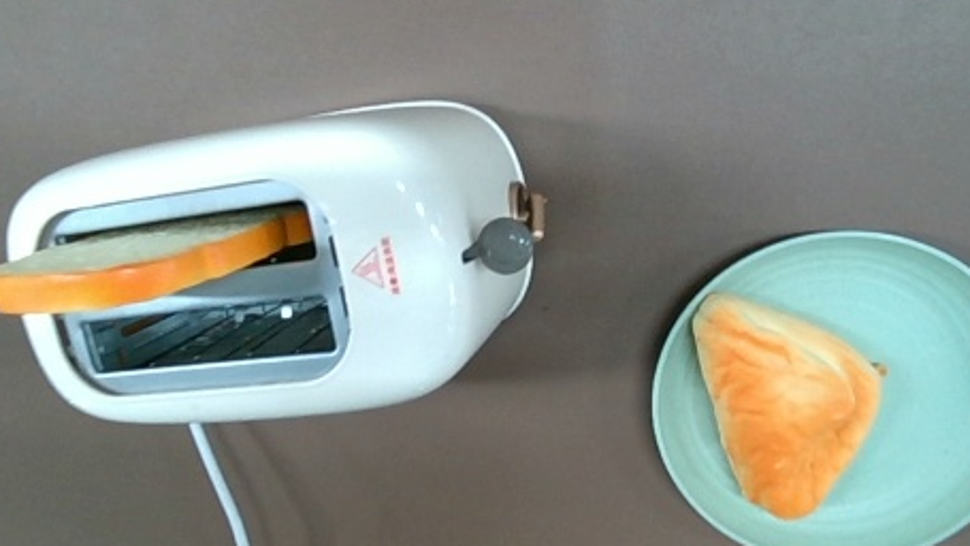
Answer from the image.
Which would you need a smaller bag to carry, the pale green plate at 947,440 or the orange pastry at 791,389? The orange pastry.
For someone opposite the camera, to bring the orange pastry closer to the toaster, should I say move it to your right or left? Right.
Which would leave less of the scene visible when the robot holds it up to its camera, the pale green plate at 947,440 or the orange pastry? The pale green plate.
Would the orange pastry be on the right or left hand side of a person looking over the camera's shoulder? Right.
